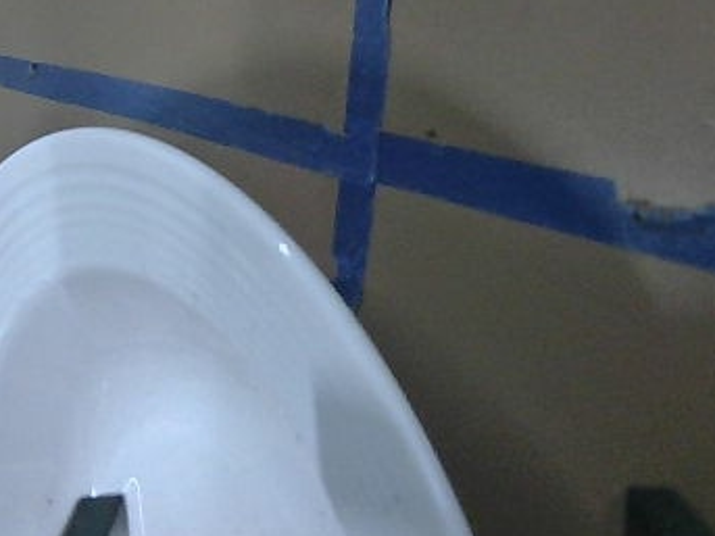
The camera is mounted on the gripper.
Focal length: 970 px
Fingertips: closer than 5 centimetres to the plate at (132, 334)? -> Nope.
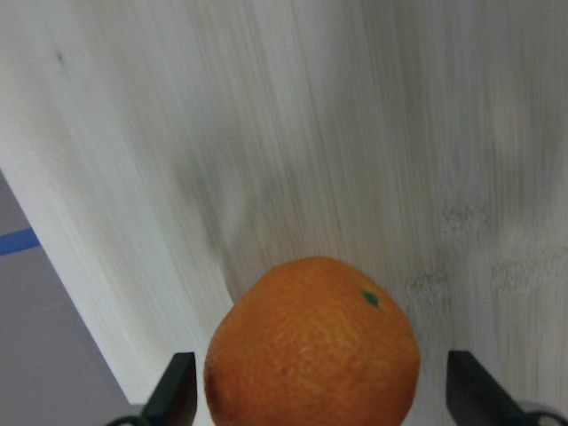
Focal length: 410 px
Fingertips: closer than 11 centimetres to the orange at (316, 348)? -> Yep.
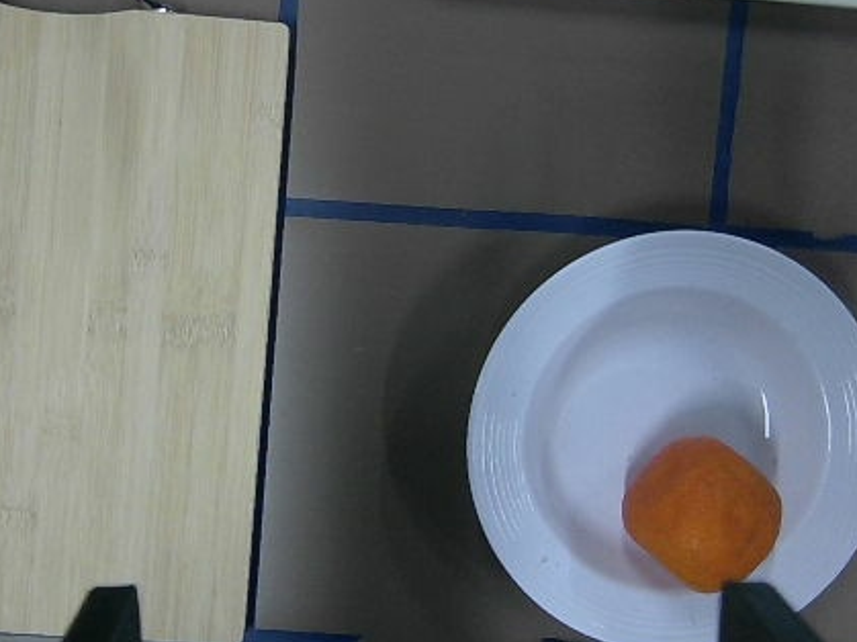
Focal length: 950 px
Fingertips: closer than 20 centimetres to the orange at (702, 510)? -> Nope.
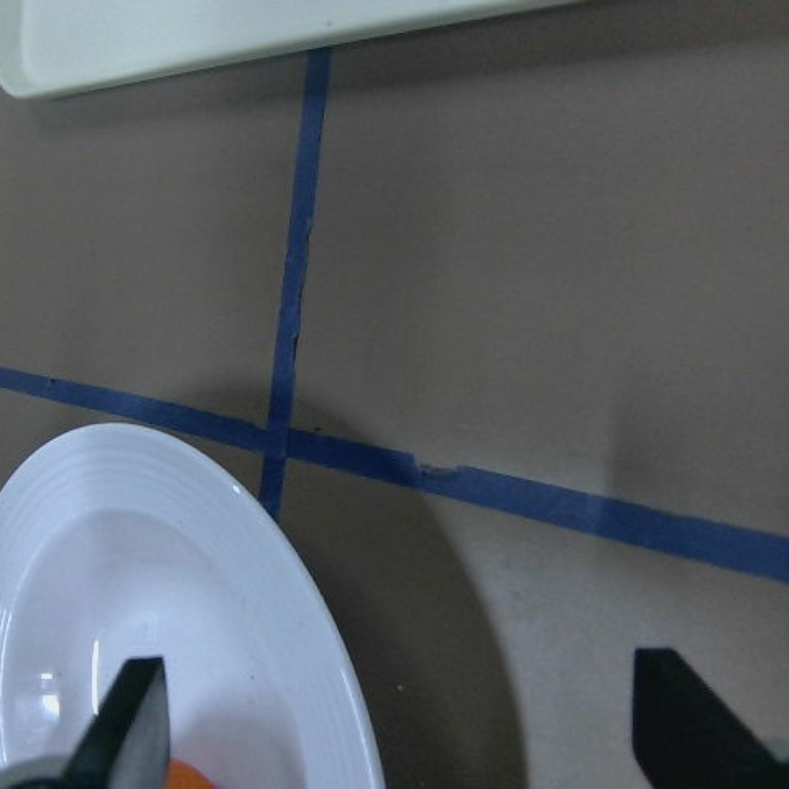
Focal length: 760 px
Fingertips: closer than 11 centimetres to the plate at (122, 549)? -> Nope.
